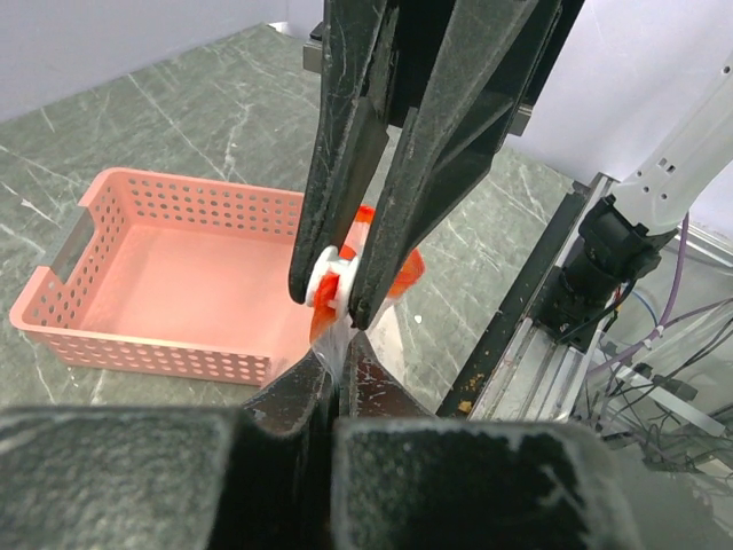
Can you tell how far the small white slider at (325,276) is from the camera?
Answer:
0.099 m
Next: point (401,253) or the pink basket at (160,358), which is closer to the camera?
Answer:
Point (401,253)
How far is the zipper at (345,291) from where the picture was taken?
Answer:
0.102 m
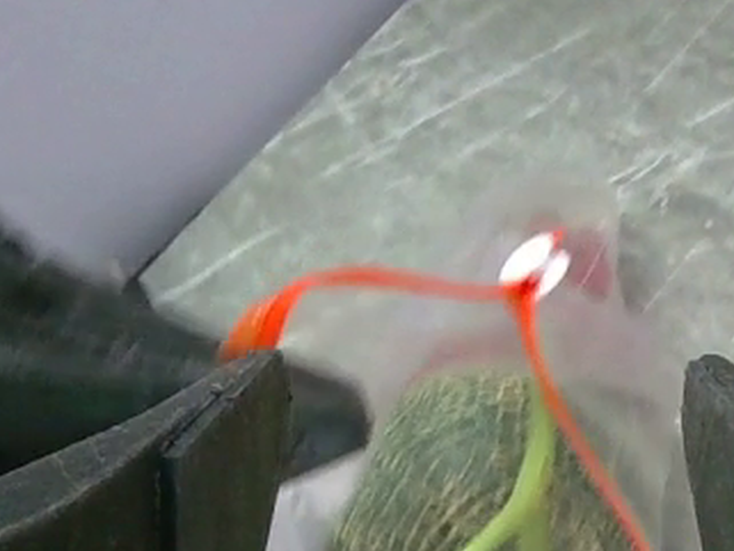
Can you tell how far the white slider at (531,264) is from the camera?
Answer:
0.231 m
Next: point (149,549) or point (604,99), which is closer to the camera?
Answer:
Point (149,549)
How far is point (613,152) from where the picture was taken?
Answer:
0.454 m
